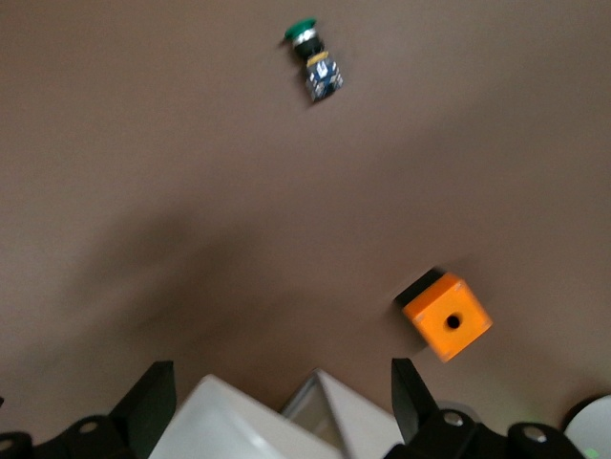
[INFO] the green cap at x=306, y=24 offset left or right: Right: 1.2 cm.
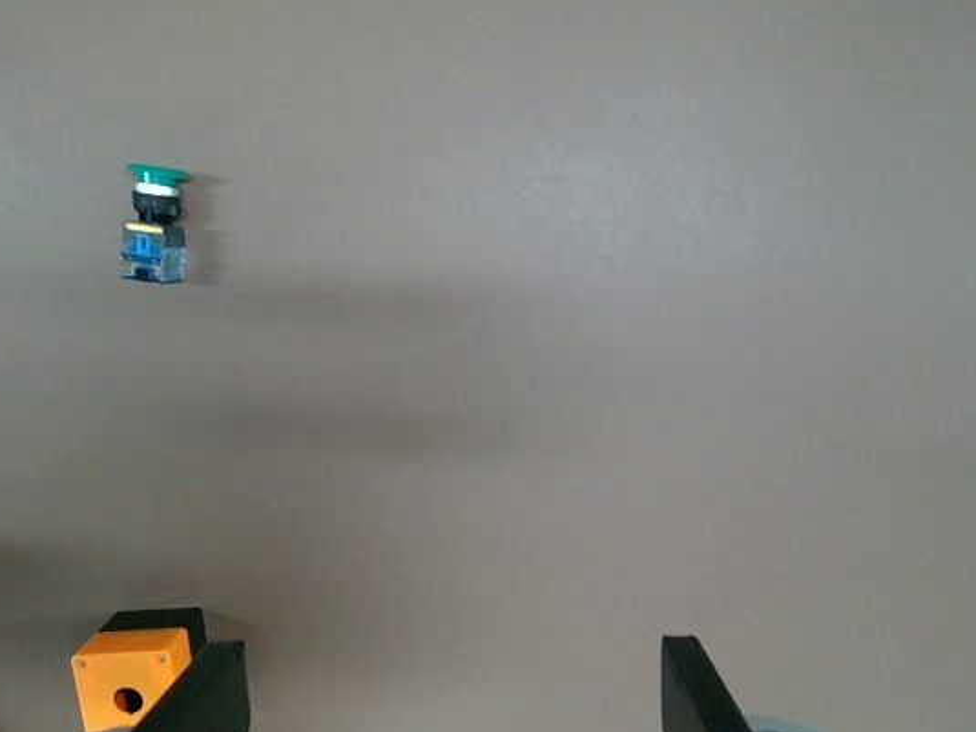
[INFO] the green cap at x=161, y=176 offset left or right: Left: 21.5 cm.
